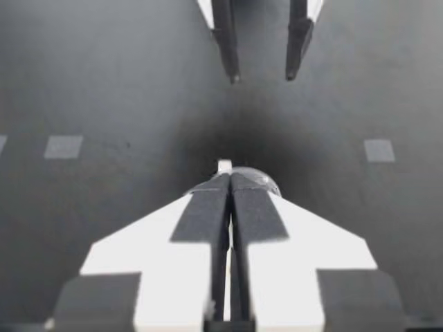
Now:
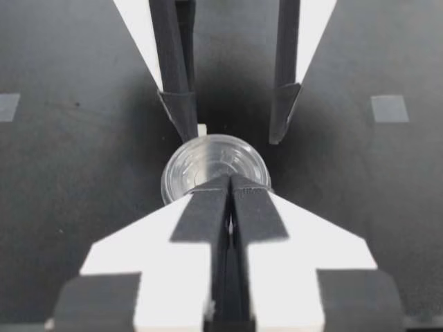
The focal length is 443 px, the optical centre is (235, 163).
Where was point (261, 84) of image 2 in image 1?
[275, 130]
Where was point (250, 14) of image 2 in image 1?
[266, 74]
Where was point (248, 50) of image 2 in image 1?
[265, 103]
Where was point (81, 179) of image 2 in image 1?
[132, 203]
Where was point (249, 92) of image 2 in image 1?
[265, 136]
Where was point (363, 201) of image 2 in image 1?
[358, 223]
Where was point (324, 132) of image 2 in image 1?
[326, 168]
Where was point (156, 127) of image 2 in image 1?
[191, 163]
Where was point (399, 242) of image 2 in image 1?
[387, 256]
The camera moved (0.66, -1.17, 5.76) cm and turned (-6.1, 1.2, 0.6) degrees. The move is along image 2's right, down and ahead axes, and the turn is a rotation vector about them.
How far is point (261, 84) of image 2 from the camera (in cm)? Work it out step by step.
Match in image 1: (275, 130)
Lens distortion: small
Corrected for the turn = (275, 130) rotated by (6.1, -1.2, -0.6) degrees = (266, 82)
Shift in x = 266 - 261 = 5 px, too small to triangulate
Depth by eye ≈ 25.3 cm
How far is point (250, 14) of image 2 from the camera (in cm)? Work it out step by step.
Match in image 1: (266, 74)
Lens distortion: small
Corrected for the turn = (266, 74) rotated by (6.1, -1.2, -0.6) degrees = (256, 24)
Shift in y = 24 - 14 = 10 px
Pixels from centre = 24 - 163 = -139 px
Depth = (focal length × move down - pixels from centre × move ahead) / shift = (443 × (-1.17) - (-139) × 5.76) / 10 = (-518.31 - (-800.64)) / 10 = 282.33 / 10 = 28.2 cm
